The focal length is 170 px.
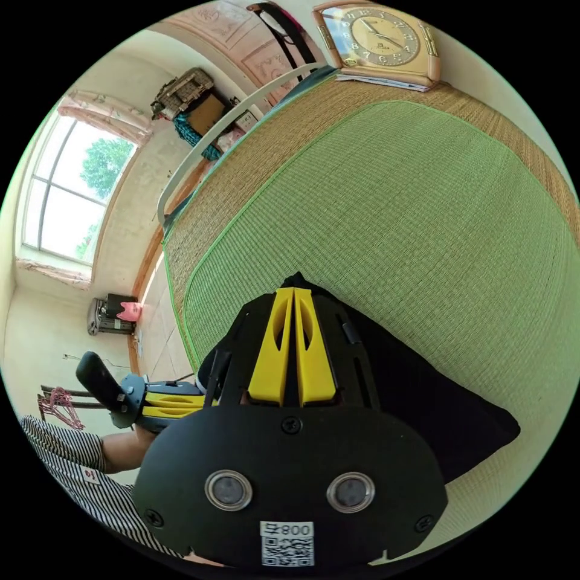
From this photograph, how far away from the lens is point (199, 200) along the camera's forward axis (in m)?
0.384

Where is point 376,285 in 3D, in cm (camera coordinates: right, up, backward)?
(8.3, 0.9, -15.9)

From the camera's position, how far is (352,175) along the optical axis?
18.8 centimetres

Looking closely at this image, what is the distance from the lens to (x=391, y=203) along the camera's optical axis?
0.526 feet

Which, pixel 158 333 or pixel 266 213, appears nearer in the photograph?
pixel 266 213

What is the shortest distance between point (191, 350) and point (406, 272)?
35.4 centimetres

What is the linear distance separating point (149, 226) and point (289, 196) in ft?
8.738

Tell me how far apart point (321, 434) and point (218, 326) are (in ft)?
0.813

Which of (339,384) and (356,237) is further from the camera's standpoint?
(356,237)

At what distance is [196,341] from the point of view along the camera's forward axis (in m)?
0.276

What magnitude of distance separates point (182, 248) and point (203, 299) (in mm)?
194

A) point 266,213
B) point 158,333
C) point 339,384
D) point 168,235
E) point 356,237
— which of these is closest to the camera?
point 339,384

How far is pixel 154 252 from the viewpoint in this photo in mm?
2013

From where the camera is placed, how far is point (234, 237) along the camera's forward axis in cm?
27.3

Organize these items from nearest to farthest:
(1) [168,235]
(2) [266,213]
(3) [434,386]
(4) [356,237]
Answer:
(3) [434,386] → (4) [356,237] → (2) [266,213] → (1) [168,235]

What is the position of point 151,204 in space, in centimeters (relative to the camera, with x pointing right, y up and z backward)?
(-187.6, 118.7, -158.2)

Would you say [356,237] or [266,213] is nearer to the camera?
[356,237]

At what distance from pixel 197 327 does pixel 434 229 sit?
14.84 inches

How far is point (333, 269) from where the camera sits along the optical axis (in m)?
0.184

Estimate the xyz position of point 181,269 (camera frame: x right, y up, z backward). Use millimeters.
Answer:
(-266, 61, -350)

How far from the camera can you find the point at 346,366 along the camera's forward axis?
0.069 meters

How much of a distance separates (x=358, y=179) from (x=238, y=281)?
223mm

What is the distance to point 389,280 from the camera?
0.504 feet
